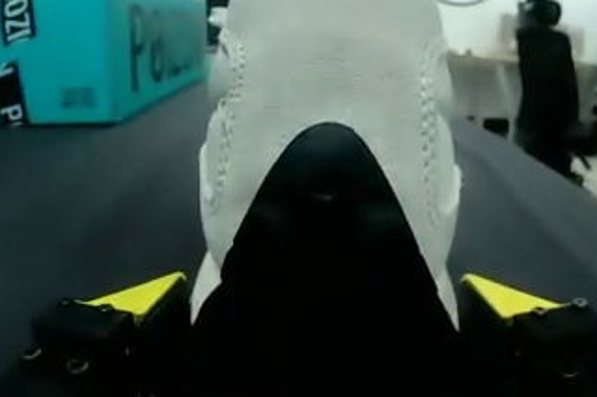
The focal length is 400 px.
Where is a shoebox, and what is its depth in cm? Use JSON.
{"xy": [83, 49], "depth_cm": 34.8}
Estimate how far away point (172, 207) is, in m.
0.20
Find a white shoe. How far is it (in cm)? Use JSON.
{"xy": [331, 38], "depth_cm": 7.3}
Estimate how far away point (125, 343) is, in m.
0.07
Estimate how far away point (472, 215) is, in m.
0.21
